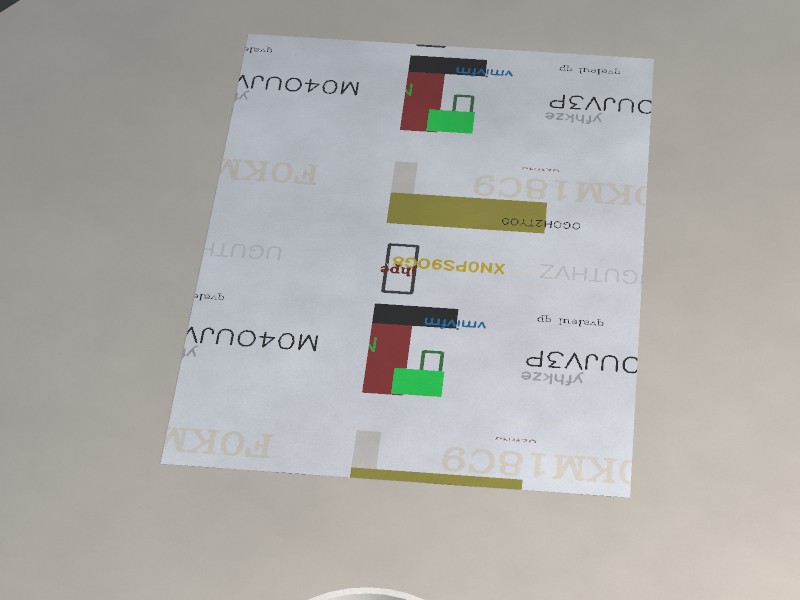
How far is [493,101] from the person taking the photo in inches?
57.92

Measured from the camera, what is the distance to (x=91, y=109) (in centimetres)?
146.8

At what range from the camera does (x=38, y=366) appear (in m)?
1.344

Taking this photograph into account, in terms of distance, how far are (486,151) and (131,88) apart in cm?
18.6

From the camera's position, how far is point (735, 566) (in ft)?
4.133

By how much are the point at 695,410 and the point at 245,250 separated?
0.765ft

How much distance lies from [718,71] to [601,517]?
0.306 metres

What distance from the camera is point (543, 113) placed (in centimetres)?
146.5

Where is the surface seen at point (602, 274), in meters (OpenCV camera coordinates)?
(0.096, -0.012, 1.385)

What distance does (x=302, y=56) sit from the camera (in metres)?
1.496

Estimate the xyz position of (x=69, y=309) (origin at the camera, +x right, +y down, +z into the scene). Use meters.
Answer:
(-0.156, 0.004, 1.369)

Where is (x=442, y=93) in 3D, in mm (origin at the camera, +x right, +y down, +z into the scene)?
(22, -105, 1475)

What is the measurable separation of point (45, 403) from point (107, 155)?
167mm

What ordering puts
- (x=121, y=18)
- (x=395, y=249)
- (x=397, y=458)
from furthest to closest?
(x=121, y=18) → (x=395, y=249) → (x=397, y=458)

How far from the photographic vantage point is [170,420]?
1320 millimetres

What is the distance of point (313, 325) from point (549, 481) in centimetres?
14.4

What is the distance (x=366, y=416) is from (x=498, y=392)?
6.2 cm

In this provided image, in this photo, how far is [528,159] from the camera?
1.441m

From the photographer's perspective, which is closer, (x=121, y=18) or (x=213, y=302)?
(x=213, y=302)

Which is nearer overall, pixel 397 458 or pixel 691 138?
pixel 397 458

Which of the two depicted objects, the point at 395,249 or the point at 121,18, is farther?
the point at 121,18

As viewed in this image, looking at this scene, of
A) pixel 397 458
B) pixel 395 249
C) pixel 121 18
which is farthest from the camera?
pixel 121 18

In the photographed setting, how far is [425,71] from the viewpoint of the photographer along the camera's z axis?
1487 millimetres
